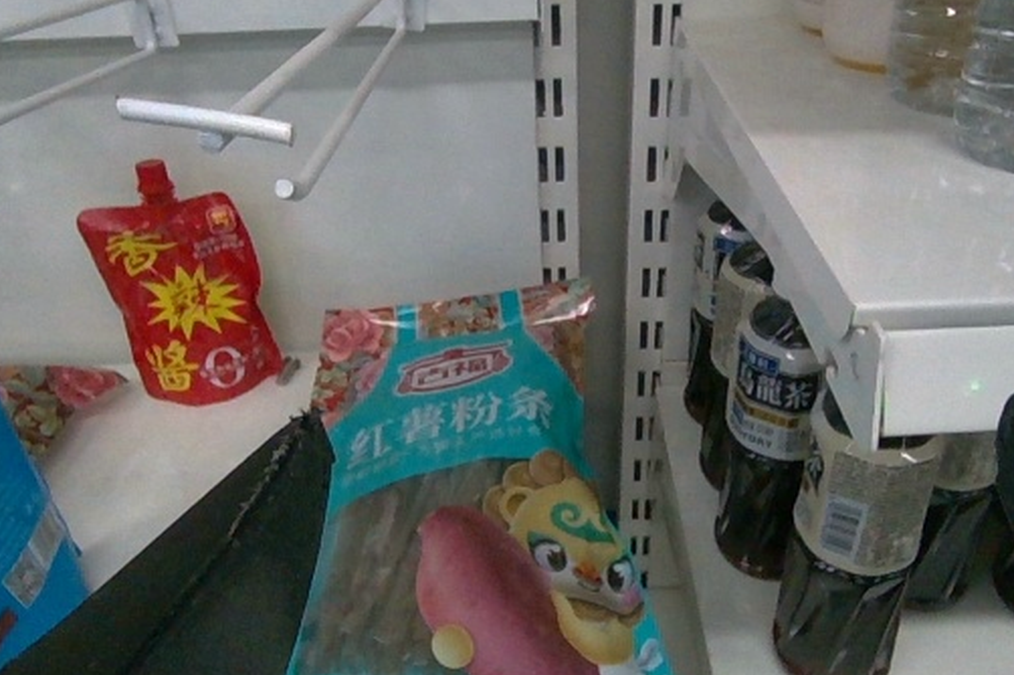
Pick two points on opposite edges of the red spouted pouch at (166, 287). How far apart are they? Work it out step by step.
Actual size: about 9.2 cm
Edges: (120, 307), (252, 252)
Size in the image = sqrt((252 - 120)^2 + (307 - 252)^2) = 143 px
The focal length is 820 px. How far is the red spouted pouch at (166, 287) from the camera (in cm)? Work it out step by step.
Distance from the camera = focal length * actual size / size in the image = 820 * 9.2 / 143 = 52.8 cm
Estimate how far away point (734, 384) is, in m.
0.46
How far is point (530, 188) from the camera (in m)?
0.58
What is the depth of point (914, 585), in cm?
46.4
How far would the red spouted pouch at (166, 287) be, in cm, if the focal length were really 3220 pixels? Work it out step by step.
Distance from the camera = focal length * actual size / size in the image = 3220 * 9.2 / 143 = 207.2 cm
